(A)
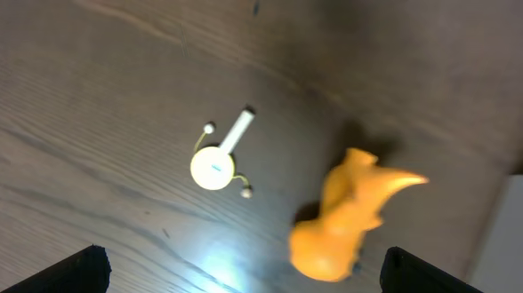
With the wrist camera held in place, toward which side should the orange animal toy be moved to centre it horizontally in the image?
Left
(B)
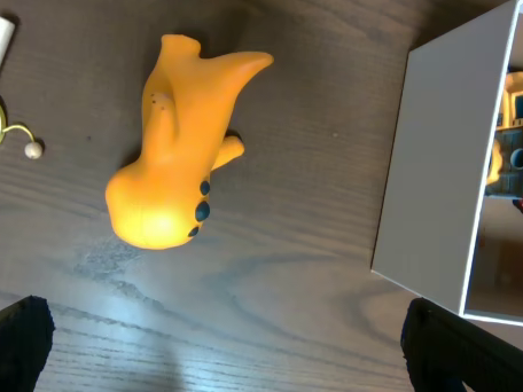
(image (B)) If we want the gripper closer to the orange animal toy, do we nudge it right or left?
Left
